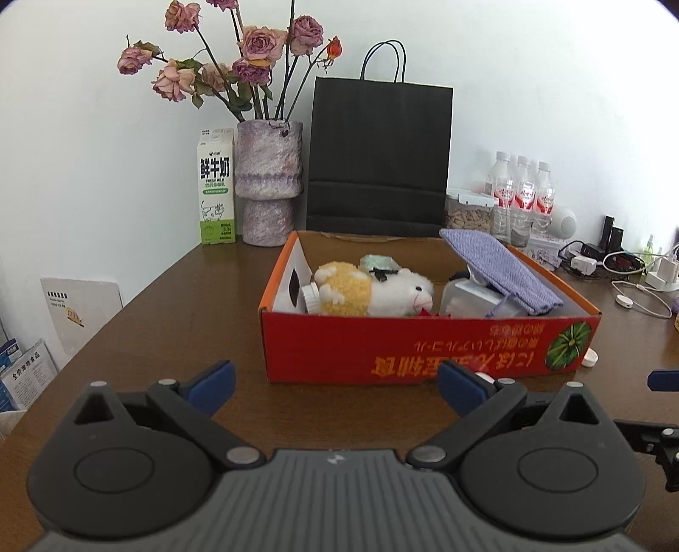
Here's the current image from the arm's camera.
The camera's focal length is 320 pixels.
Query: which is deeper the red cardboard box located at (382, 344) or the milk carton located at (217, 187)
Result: The milk carton.
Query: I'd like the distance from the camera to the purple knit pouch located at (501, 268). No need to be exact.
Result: About 298 mm.
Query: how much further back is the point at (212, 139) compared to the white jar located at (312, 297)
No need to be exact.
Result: About 208 mm.
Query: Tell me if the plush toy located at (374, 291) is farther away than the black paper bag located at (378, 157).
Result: No.
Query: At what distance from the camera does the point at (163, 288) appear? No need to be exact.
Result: About 418 mm.
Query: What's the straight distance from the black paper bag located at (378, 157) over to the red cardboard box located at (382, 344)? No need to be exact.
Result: About 406 mm.
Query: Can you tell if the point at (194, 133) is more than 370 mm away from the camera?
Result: Yes.
